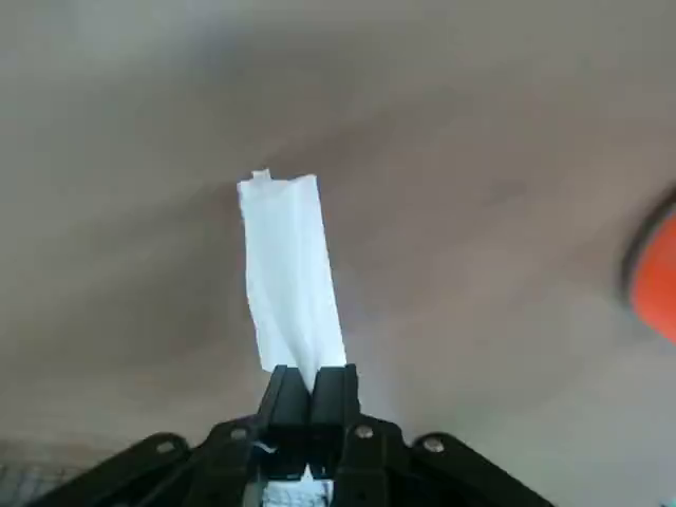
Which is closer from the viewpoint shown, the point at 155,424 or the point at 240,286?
the point at 240,286

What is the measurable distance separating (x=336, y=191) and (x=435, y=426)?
0.989 feet

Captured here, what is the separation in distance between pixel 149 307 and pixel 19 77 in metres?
0.157

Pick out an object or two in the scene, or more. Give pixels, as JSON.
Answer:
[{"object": "white tissue", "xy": [290, 280]}]

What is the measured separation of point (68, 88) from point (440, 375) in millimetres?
371

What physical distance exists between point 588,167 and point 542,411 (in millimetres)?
299

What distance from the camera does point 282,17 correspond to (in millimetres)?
221

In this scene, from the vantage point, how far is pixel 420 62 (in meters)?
0.250

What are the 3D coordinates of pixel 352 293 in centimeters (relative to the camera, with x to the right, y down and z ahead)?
(0.9, 2.8, 32.7)

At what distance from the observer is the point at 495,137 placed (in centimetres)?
28.6

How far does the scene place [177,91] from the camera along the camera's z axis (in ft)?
0.749

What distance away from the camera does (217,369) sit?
33.7 cm

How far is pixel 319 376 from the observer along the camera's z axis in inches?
5.31

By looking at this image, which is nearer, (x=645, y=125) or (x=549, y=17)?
(x=549, y=17)

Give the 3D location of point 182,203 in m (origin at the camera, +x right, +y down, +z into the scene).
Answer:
(-0.102, -0.035, 0.261)

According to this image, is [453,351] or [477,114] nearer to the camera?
[477,114]

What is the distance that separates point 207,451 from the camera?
0.094m

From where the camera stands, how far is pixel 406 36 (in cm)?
24.0
